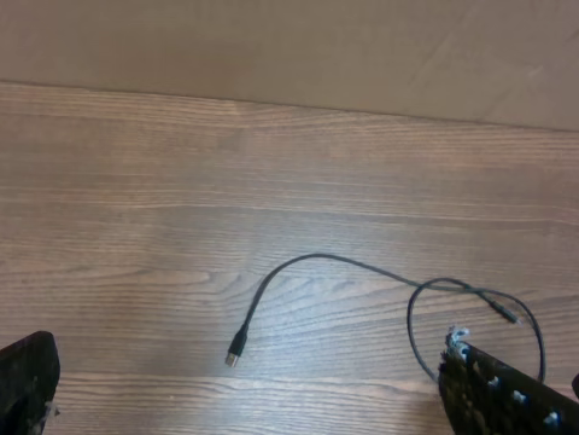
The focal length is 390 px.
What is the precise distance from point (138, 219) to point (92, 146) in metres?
0.124

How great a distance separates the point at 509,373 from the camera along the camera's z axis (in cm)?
7.8

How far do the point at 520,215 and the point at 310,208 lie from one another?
312 mm

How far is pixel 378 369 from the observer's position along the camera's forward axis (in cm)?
49.3

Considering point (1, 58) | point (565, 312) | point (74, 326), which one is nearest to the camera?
point (74, 326)

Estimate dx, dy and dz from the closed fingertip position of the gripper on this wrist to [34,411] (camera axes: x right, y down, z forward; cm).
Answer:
(-4.6, 0.9, -1.4)

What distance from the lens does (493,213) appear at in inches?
23.32

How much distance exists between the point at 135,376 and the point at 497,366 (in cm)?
44.7

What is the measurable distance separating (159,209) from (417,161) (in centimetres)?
37.8

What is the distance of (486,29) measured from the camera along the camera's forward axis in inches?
18.18

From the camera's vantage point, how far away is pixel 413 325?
51.8 centimetres

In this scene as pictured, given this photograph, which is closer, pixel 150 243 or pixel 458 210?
pixel 150 243

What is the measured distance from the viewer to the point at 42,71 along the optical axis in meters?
0.505

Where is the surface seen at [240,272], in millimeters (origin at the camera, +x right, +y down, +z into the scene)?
(-64, 70, 498)

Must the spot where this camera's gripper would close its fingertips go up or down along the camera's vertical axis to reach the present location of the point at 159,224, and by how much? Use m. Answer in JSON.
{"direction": "up", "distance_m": 0.025}

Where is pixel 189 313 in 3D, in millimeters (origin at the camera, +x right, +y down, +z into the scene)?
(-122, 117, 470)

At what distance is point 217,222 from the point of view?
0.512 meters

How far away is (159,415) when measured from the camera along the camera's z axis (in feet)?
1.414

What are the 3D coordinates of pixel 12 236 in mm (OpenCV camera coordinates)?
(-347, 23, 458)

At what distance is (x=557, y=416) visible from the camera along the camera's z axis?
0.215ft

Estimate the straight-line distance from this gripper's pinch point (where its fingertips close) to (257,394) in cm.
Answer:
40.3

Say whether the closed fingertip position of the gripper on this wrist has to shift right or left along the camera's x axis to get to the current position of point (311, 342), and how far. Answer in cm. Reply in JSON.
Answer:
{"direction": "right", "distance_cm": 3.6}

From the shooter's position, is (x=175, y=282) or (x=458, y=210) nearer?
(x=175, y=282)

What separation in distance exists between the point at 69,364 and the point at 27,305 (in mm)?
88

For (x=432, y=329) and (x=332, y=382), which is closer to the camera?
(x=332, y=382)

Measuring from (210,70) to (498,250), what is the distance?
469mm

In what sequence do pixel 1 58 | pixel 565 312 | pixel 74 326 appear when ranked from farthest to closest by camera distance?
pixel 565 312 → pixel 1 58 → pixel 74 326
